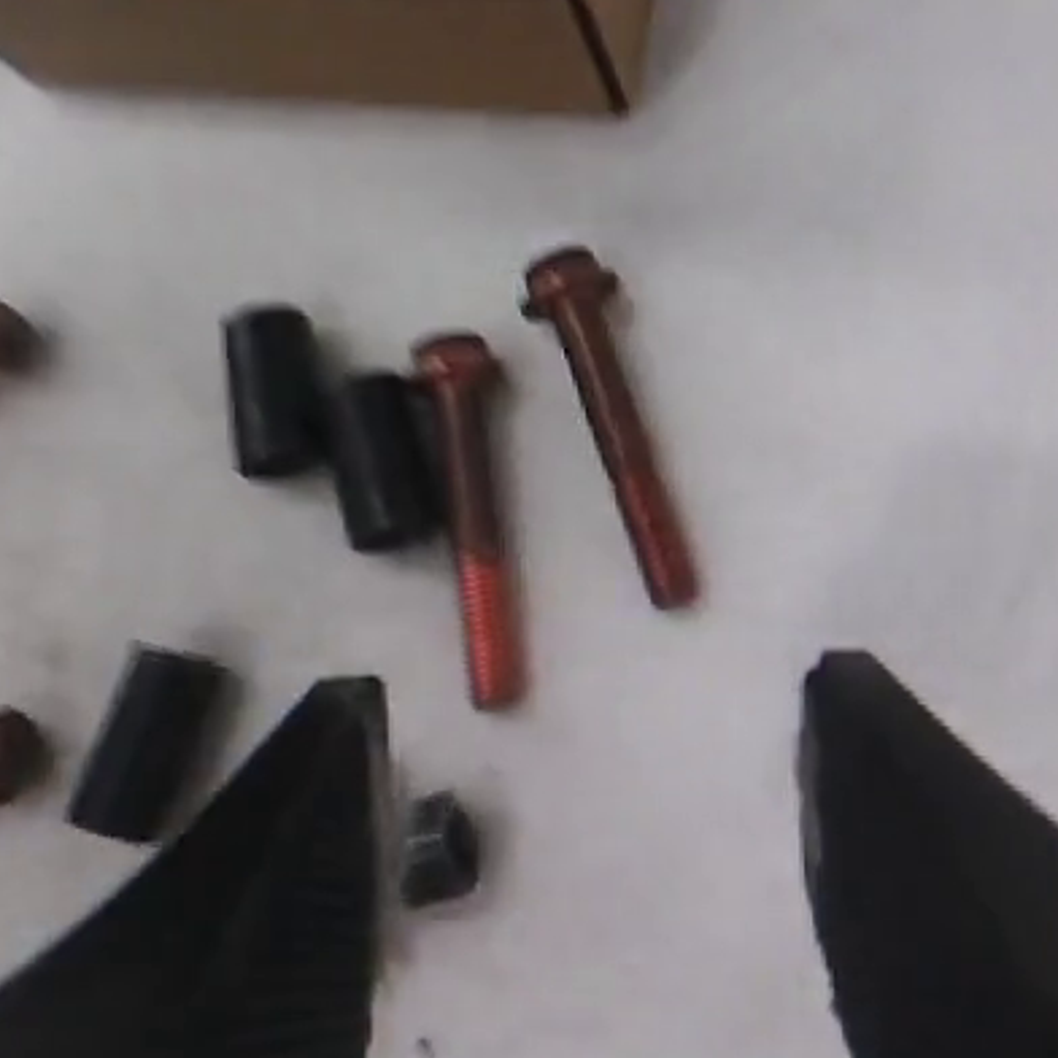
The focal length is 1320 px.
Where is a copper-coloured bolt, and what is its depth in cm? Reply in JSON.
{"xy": [568, 284], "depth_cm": 26.0}
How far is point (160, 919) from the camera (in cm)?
7.7
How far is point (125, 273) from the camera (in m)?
0.309
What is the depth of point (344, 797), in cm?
9.9
